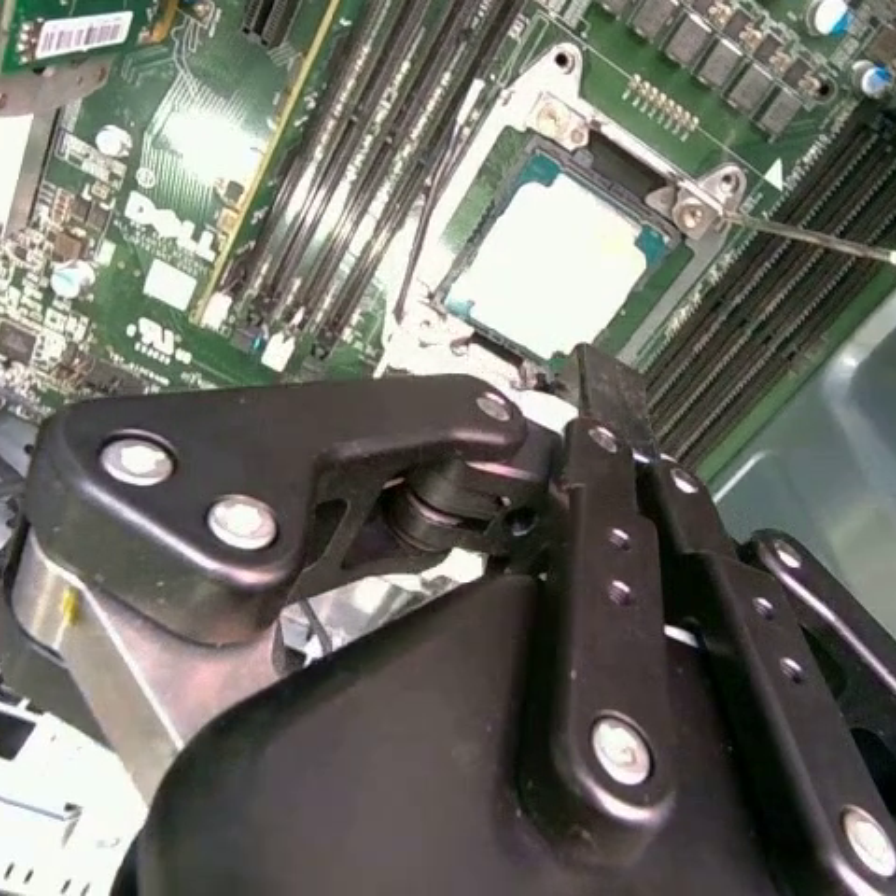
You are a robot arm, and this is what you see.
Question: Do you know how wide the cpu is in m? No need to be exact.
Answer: About 0.04 m, judging by the image.

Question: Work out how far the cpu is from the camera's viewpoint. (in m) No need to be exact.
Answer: Estimated at 0.21 m.

